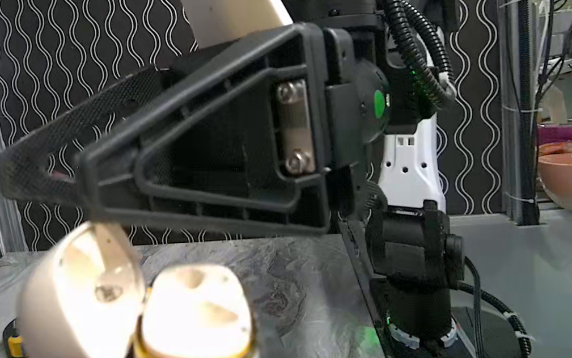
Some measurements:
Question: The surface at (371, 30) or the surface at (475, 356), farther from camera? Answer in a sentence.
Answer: My answer is the surface at (475, 356).

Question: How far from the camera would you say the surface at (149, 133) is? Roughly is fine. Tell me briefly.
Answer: 10cm or so.

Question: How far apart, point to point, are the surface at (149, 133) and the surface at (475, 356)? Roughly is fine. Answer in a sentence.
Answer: My estimate is 48cm.

